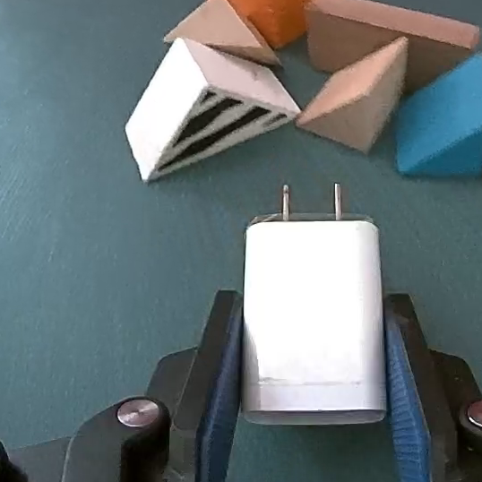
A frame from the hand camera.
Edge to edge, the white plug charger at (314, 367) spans 3 centimeters.
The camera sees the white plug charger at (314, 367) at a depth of 10 centimeters.
